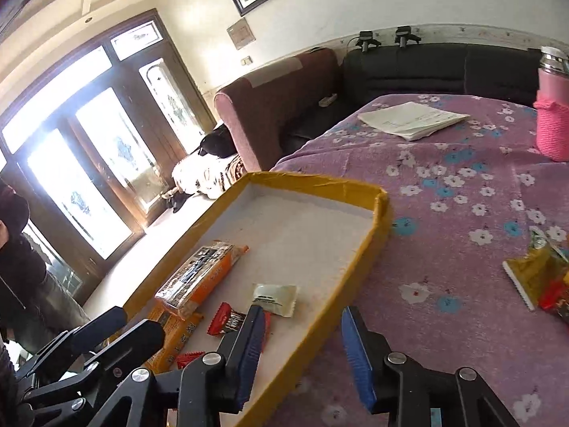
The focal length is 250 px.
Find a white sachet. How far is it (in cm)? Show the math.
Location: (273, 293)
Endpoints: (271, 313), (277, 285)
Apparent span = √((277 - 271)² + (313 - 285)²) = 29 px
Actual span ≈ 2.7 cm
Depth = focal length × actual span / apparent span = 250 × 2.7 / 29 = 23.3 cm
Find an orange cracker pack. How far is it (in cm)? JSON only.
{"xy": [195, 279], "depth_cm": 24.9}
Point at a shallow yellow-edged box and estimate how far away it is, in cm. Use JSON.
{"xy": [379, 217], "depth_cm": 21.5}
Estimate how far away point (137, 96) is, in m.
2.018
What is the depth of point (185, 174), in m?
2.182
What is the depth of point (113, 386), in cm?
7.3
